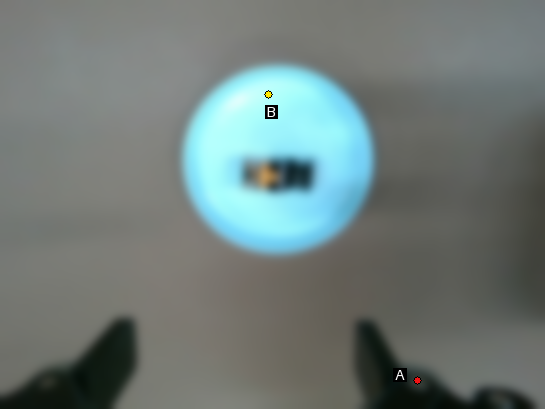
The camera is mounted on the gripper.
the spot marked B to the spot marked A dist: 11.8 inches.
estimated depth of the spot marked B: 14.1 inches.
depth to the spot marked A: 4.2 inches.
